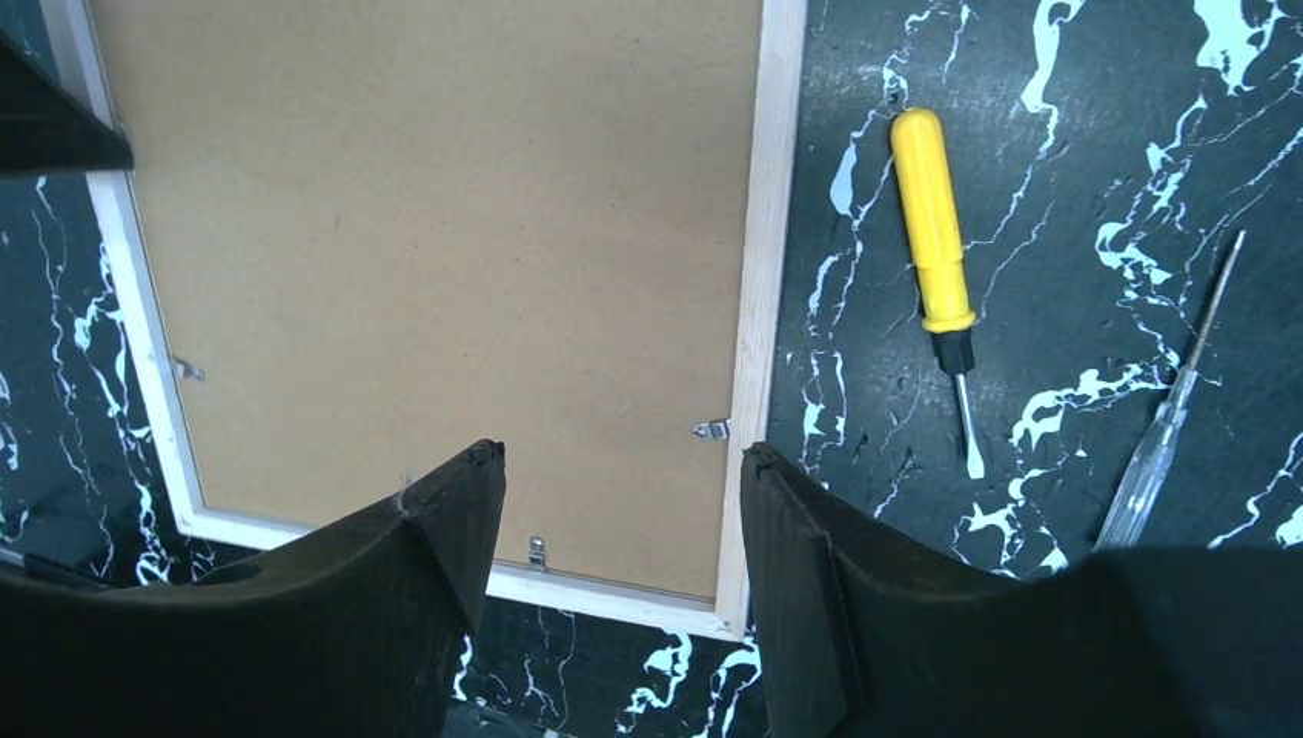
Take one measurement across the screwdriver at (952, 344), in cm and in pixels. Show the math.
Physical span ~ 14.9 cm
Endpoints: (912, 110), (976, 478)
Span in the image = sqrt((976 - 912)**2 + (478 - 110)**2) = 374 px
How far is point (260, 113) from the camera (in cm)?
29.8
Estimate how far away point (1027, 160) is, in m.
0.242
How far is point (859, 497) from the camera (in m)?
0.302
